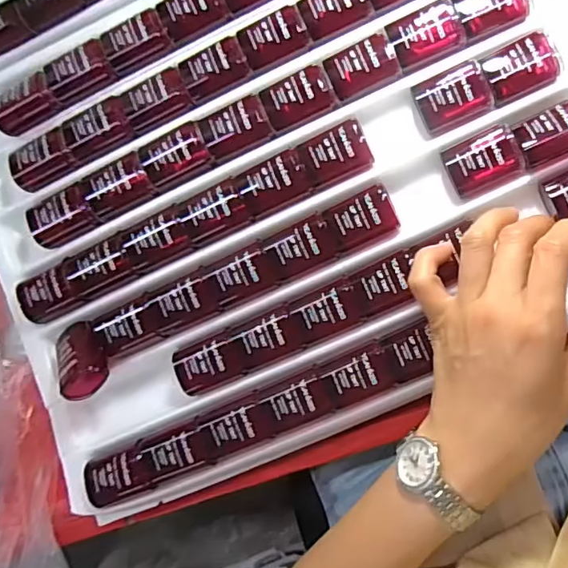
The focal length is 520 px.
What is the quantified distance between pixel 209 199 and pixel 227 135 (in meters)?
0.041

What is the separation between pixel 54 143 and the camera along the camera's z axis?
14.93 inches

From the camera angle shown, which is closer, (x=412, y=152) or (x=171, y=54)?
(x=412, y=152)

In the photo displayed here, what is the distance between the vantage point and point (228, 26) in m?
0.340

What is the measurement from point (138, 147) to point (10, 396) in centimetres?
19.9

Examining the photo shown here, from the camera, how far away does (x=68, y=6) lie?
0.411m

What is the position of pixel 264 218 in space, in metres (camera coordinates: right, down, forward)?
(-0.007, -0.042, 0.329)

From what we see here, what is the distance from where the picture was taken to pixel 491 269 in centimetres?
24.3

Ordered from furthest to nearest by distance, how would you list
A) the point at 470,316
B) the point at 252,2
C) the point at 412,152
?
the point at 252,2, the point at 412,152, the point at 470,316

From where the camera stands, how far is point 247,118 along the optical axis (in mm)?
327

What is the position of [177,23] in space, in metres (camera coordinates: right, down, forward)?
(-0.063, -0.169, 0.352)

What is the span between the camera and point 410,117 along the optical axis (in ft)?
1.006

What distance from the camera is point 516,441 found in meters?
0.229

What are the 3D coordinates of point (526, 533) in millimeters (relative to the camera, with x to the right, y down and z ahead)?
(135, 137, 268)

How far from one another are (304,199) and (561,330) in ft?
0.554

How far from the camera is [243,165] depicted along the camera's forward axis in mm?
335

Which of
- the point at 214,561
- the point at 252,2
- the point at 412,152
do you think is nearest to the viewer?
the point at 412,152

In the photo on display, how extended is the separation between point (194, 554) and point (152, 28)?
2.089ft

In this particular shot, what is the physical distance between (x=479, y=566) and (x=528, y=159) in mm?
218

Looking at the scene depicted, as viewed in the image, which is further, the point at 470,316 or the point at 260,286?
the point at 260,286

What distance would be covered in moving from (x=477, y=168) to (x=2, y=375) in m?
0.354

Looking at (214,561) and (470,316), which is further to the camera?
(214,561)

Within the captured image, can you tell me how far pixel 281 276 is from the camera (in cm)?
32.3
